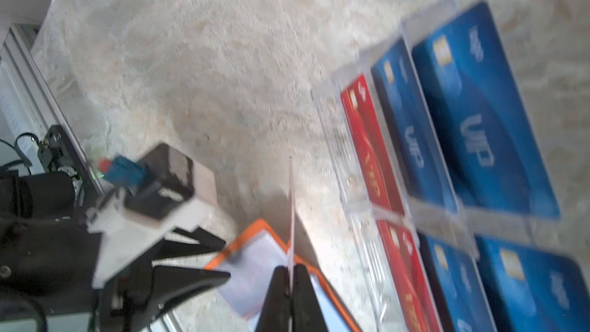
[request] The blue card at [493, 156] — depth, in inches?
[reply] 5 in.
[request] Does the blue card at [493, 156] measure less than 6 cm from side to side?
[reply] Yep.
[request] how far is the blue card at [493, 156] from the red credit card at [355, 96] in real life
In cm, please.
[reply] 11 cm.
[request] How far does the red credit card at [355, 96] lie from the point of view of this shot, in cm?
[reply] 22 cm.
